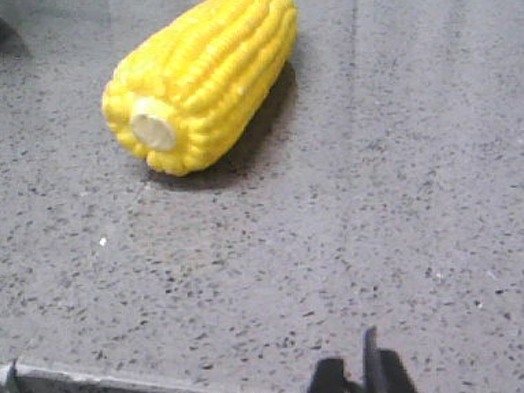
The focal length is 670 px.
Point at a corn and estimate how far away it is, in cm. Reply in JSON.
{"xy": [182, 97], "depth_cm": 24.3}
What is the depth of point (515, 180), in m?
0.279
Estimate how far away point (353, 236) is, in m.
0.243
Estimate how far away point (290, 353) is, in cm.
19.4
